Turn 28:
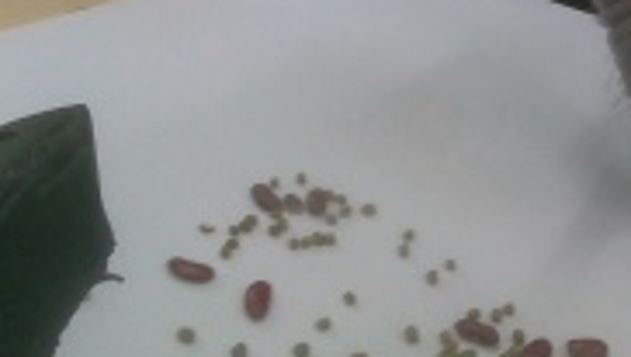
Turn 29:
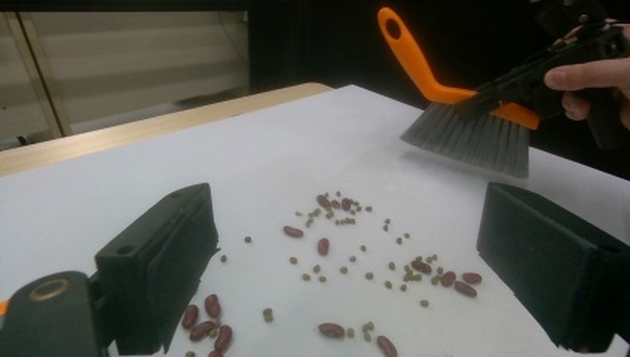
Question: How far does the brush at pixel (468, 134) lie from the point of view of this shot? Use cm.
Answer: Maybe 36.5cm.

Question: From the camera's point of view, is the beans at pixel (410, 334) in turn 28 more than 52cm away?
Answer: No.

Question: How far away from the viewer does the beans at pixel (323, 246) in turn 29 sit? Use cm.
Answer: The beans at pixel (323, 246) in turn 29 sits about 25.9cm away.

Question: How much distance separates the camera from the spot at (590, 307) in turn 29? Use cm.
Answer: Estimated at 6.4cm.

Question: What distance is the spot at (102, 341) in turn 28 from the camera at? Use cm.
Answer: Close to 26.3cm.

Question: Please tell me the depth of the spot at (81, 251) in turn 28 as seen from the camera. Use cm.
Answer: Roughly 9.0cm.

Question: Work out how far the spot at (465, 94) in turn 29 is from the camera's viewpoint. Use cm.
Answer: Maybe 34.3cm.

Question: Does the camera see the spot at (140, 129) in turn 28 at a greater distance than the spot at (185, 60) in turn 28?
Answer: No.

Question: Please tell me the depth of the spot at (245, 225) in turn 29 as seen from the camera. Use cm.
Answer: That's 27.7cm.

